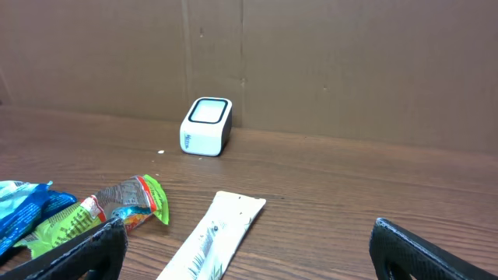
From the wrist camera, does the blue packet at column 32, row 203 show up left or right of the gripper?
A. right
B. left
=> B
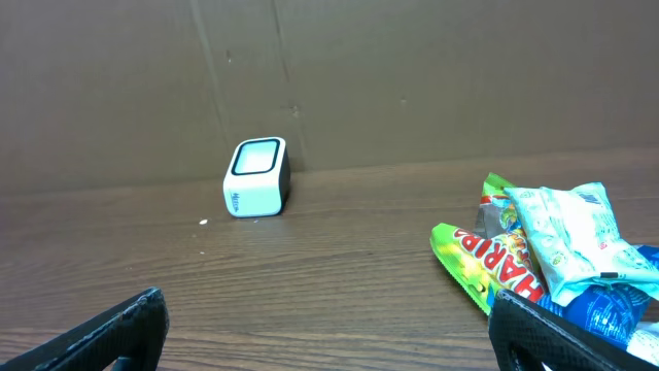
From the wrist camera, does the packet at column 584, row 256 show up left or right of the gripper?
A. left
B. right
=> B
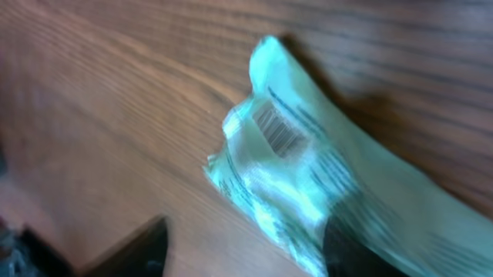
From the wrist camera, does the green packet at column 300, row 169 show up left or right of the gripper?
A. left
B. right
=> B
